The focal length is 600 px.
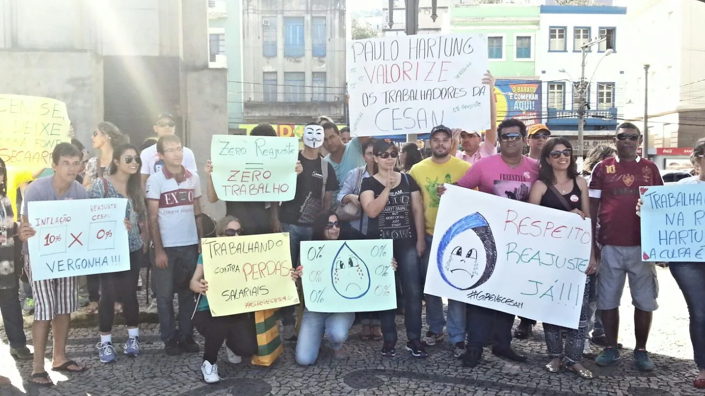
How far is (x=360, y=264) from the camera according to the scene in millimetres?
4974

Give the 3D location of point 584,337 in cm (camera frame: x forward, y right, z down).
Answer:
(472, 182, 110)

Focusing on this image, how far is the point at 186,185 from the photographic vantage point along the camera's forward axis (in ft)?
16.9

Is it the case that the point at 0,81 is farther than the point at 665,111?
No

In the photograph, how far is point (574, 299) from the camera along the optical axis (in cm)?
464

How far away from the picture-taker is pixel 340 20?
37.0m

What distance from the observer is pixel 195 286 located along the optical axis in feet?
15.1

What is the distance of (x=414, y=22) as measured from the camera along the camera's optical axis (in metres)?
10.1

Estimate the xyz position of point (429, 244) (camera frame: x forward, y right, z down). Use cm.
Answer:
(527, 68, 41)

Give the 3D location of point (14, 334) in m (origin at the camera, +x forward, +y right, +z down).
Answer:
(4.83, -2.75, 1.11)

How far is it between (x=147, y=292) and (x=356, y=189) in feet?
7.71

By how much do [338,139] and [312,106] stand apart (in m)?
30.4

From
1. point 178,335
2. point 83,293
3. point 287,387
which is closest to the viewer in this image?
point 287,387

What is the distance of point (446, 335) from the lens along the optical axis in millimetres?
5710

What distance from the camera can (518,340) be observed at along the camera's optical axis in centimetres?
558

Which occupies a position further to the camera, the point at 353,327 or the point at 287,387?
the point at 353,327

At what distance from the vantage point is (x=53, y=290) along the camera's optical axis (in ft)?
14.7

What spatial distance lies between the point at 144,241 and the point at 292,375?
6.02 feet

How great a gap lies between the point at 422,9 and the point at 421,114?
58.7 meters

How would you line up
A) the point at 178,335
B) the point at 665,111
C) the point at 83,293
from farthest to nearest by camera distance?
1. the point at 665,111
2. the point at 83,293
3. the point at 178,335

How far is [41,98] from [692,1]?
36309 mm

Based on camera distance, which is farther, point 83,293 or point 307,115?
point 307,115

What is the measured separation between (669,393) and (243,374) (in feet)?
10.3
